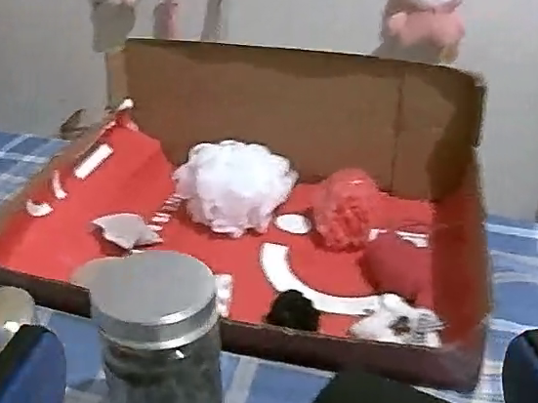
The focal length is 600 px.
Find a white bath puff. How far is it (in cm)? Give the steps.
Position in the image: (233, 187)
Edge pixels: (187, 158), (275, 211)
Apparent size = √((275 - 187)² + (211 - 158)²) = 103 px
True size ≈ 8.8 cm
Distance = focal length · true size / apparent size = 600 · 8.8 / 103 = 51.3 cm
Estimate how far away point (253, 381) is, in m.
0.364
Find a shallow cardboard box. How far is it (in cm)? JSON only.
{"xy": [401, 122], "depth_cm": 56.4}
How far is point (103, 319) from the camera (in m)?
0.241
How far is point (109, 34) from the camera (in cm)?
161.4
